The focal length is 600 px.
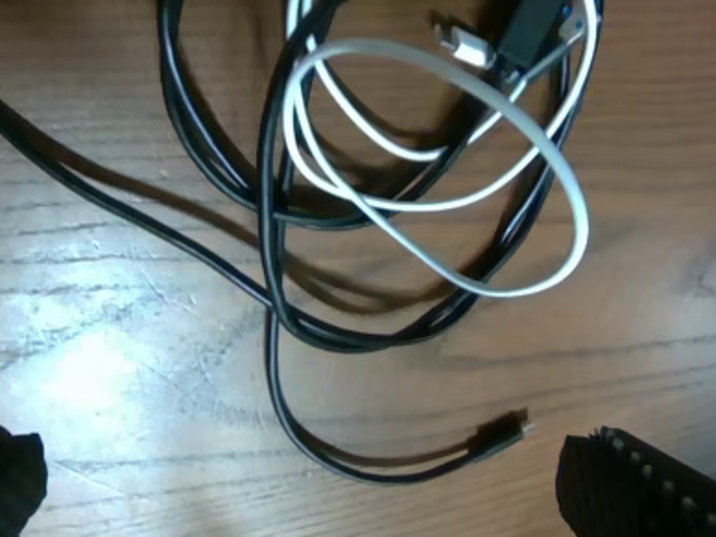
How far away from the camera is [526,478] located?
30.8cm

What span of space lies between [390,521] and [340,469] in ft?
0.164

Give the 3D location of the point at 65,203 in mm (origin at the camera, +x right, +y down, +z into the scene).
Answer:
(-91, -20, 179)

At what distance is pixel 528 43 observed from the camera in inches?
7.77

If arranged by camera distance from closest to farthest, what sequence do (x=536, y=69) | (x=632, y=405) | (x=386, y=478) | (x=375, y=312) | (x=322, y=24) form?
(x=322, y=24) < (x=536, y=69) < (x=375, y=312) < (x=386, y=478) < (x=632, y=405)

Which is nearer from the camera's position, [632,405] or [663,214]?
[663,214]

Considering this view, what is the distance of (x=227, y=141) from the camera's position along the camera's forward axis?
0.190 metres

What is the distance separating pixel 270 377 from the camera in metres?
0.226

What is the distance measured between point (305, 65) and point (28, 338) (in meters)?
0.127

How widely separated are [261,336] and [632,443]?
15.2 cm

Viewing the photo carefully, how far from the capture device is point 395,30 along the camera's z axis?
19.7 centimetres

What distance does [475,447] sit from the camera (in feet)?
0.939

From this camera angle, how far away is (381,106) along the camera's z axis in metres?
0.206

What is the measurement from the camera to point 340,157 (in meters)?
0.208

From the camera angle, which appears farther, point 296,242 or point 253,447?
point 253,447

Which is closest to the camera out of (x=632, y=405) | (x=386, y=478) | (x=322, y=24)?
(x=322, y=24)

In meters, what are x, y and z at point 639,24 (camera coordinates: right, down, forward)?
(0.105, -0.092, 0.232)

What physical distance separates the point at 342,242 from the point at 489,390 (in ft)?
0.348

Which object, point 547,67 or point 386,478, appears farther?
point 386,478

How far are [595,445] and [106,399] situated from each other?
16.9 cm

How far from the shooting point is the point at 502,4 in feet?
0.682

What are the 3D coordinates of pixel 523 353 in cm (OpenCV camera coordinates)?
(7.2, 3.7, 27.4)

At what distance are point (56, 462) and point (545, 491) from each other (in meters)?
0.234
